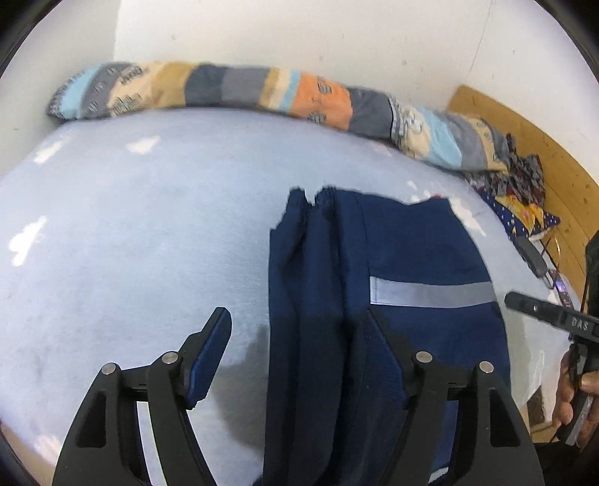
[INFO] pixel (332,55) depth (from camera) (mm): 807
[INFO] bed (x, y): (131,232)
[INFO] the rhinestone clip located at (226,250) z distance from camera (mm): no rhinestone clip visible
